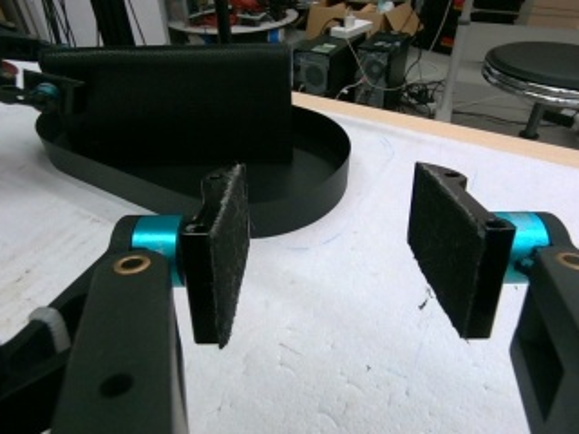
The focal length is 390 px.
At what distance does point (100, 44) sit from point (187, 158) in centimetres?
128.2

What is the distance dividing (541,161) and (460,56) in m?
1.46

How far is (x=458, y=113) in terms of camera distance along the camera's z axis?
1849mm

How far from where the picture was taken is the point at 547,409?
0.215 feet

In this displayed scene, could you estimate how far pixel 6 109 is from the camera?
448 mm

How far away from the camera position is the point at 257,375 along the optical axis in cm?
19.1

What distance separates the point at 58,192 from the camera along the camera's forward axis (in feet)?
1.04

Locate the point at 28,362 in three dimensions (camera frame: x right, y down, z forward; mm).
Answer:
(-43, 24, 66)

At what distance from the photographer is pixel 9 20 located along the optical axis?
1688 mm

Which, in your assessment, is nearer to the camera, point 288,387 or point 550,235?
point 550,235

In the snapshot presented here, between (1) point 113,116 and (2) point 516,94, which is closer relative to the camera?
(1) point 113,116

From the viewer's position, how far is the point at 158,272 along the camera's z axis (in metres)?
0.07

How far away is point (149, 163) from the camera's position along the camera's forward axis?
1.119ft

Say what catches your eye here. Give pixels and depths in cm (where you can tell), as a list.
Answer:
- black oval tray [304,190]
- black leather wallet [169,100]: 30.7 cm

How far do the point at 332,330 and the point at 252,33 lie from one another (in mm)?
3053

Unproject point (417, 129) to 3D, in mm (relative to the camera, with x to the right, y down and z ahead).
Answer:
(134, -92, 409)

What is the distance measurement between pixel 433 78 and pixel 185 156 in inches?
83.39

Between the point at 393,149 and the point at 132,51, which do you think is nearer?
the point at 132,51
